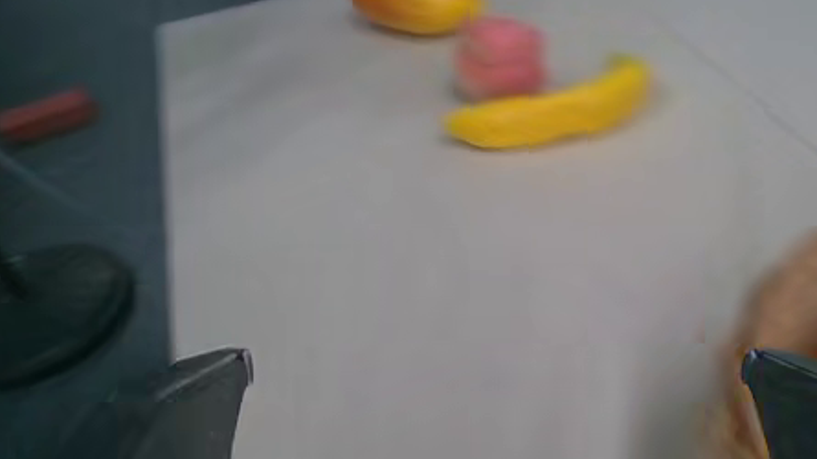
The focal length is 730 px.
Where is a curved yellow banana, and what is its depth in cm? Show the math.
Location: (590, 107)
Endpoints: (464, 143), (650, 79)
Apparent size = sqrt((650 - 464)^2 + (143 - 79)^2) = 197 px
Actual size: about 12.7 cm
Depth = focal length * actual size / apparent size = 730 * 12.7 / 197 = 47.1 cm
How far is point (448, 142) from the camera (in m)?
0.466
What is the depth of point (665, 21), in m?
0.557
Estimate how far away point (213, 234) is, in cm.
42.4
